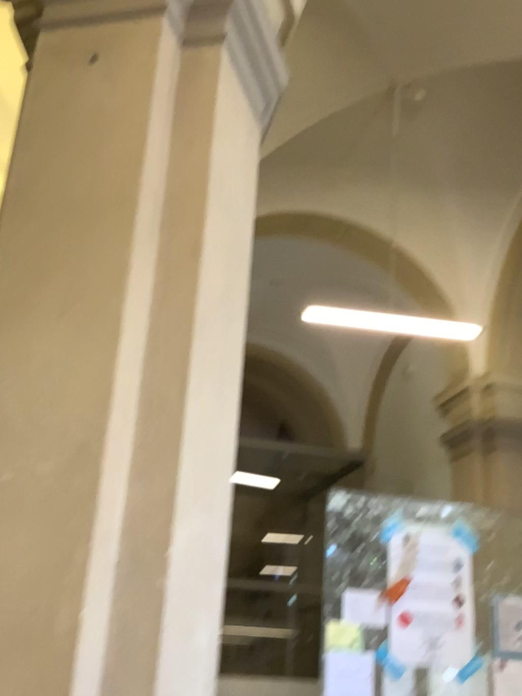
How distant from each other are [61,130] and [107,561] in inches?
64.6

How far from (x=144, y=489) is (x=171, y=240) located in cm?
92

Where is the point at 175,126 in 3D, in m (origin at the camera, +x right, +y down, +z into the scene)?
(-0.33, -0.86, 3.23)

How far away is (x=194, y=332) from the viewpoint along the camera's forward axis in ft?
9.76

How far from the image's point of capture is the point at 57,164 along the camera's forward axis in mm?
3121

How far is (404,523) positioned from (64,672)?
1955 millimetres

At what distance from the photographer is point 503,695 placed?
3684 mm

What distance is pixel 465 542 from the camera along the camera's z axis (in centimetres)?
390

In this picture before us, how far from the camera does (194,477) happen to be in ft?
9.48

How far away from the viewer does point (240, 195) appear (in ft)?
11.5

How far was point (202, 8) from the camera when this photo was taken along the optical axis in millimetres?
3439

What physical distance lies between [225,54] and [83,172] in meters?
0.88

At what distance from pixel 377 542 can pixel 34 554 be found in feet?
5.83

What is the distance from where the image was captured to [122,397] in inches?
110

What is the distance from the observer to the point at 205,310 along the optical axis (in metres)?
3.03

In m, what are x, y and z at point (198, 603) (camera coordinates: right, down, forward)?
(-0.22, 0.89, 2.81)

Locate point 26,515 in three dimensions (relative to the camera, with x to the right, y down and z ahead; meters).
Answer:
(-0.73, 0.53, 2.58)

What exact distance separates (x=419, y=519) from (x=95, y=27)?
2593mm
